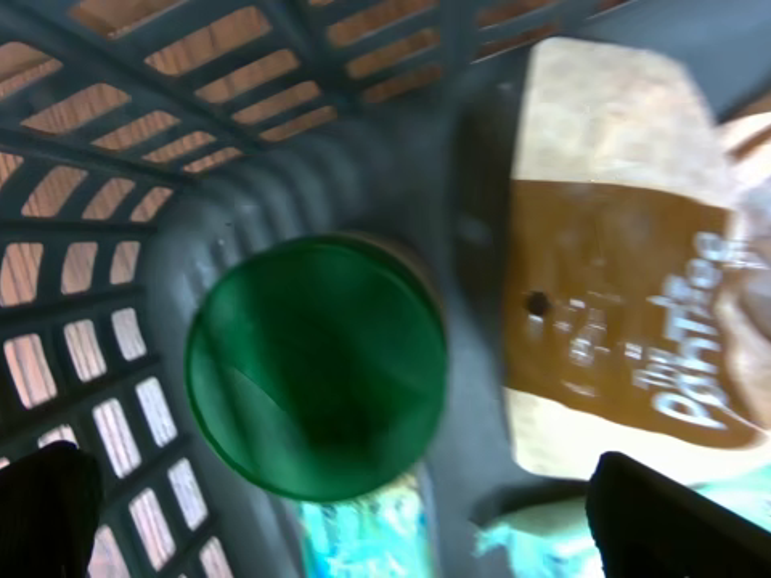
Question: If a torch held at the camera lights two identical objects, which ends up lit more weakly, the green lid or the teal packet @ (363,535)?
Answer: the teal packet

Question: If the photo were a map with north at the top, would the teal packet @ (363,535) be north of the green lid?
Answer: no

